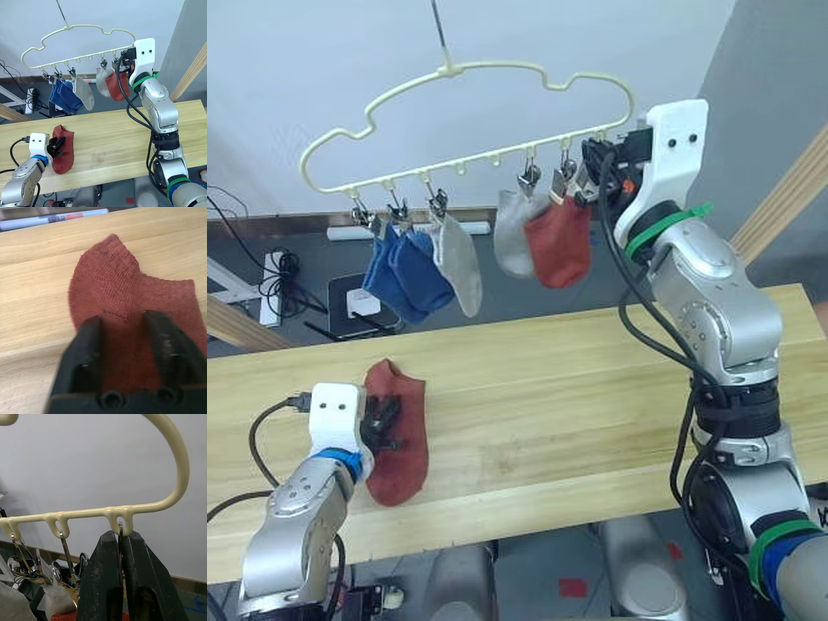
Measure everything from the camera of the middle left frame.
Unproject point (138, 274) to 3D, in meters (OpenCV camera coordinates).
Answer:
(0.023, -0.024, 0.112)

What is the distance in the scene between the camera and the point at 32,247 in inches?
5.04

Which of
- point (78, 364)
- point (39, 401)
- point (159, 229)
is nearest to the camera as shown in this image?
point (78, 364)

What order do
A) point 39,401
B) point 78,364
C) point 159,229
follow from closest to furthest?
point 78,364 < point 39,401 < point 159,229

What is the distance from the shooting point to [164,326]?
0.286 ft

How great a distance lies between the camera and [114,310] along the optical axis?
0.102 metres

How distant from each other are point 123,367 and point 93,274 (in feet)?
0.198

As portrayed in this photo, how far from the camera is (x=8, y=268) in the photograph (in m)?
0.123

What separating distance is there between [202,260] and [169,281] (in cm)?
3.3

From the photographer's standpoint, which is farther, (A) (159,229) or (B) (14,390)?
(A) (159,229)

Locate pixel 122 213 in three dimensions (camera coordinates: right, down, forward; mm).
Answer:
(15, -79, 136)

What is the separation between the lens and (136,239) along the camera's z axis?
0.127 m

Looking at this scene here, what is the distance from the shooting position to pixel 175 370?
0.236 ft

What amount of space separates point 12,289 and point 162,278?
10.4cm

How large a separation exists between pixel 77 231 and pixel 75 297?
0.057 metres

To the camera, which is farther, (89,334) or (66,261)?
(66,261)

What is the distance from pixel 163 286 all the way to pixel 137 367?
55mm

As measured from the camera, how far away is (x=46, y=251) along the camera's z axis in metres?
0.126

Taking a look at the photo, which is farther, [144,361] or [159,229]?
[159,229]

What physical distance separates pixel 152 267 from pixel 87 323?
0.201 ft

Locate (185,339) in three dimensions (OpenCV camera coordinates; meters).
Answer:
(0.039, 0.014, 0.077)

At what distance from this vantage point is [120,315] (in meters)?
0.101

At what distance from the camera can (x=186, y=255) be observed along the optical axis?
4.79 inches
